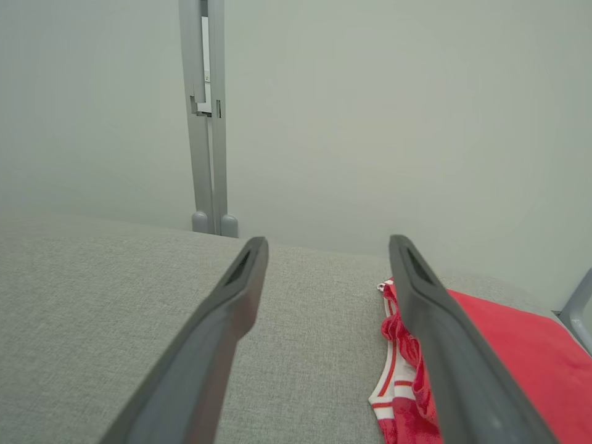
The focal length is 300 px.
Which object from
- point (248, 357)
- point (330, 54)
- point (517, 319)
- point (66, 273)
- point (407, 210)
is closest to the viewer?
point (248, 357)

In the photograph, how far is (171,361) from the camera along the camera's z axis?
0.064 metres

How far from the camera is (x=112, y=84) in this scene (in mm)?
646

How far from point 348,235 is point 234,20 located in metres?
0.504

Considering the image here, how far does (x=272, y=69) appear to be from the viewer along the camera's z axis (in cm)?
59.3

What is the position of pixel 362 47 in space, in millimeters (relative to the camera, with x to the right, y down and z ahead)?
(125, -326, 555)

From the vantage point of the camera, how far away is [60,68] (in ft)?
2.110

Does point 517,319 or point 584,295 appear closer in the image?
point 517,319

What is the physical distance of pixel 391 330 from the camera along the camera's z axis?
27.0 cm

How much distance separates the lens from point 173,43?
595 mm

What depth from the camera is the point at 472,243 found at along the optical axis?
2.331 ft

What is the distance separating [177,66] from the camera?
614 millimetres

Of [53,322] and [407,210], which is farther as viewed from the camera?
[407,210]

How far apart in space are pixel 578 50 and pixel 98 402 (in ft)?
2.778

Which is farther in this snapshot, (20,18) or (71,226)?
(20,18)

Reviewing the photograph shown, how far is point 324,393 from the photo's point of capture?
0.773 feet

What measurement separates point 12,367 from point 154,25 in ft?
1.970

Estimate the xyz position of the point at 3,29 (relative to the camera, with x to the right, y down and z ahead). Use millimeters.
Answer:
(-597, -392, 620)

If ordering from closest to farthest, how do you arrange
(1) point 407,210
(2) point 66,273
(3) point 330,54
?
(2) point 66,273 → (3) point 330,54 → (1) point 407,210

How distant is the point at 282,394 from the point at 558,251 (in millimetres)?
802

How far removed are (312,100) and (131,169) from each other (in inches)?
17.75

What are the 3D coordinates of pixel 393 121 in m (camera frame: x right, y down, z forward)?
(0.199, -0.206, 0.607)
